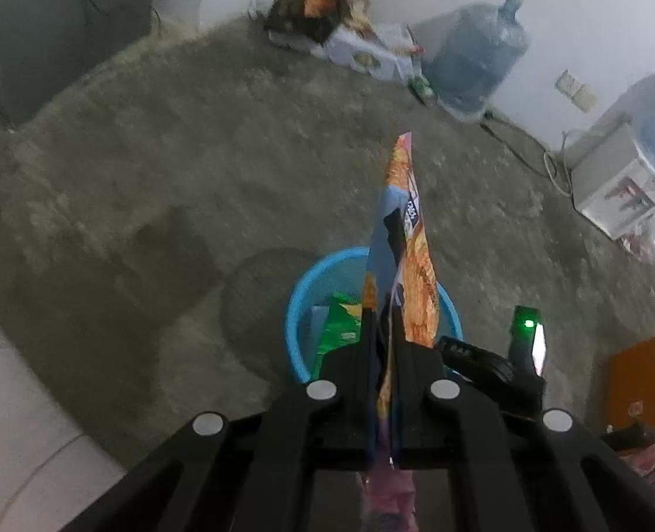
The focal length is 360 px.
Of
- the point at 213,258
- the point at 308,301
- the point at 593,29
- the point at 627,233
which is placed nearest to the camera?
the point at 308,301

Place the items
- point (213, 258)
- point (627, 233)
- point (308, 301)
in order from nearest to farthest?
point (308, 301) → point (213, 258) → point (627, 233)

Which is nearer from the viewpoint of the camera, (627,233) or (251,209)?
(251,209)

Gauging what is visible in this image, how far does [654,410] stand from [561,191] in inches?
35.28

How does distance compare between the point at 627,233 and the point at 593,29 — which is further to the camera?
the point at 627,233

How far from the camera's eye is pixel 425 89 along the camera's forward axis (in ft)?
3.53

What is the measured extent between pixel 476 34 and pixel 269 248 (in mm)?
925

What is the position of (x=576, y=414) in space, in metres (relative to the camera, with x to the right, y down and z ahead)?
(0.657, 0.429, 0.753)

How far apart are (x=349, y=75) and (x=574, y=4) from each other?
850 mm

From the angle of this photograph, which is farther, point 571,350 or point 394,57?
point 394,57

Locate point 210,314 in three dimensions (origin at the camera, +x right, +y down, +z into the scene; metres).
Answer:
(-0.217, 0.091, 0.642)

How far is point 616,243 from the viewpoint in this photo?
1.15m

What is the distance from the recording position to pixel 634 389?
70.0cm

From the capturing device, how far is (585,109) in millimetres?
1036

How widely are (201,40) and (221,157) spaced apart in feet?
1.72

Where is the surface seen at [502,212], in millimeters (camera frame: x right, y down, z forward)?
(524, -157, 989)

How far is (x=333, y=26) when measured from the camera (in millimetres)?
929

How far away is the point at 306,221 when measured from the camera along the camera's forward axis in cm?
78.4

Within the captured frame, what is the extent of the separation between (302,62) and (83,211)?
0.80 m

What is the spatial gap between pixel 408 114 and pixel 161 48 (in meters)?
0.83

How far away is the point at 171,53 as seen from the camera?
0.89 m

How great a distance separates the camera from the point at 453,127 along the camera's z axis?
1.10 metres

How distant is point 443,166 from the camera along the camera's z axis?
994mm
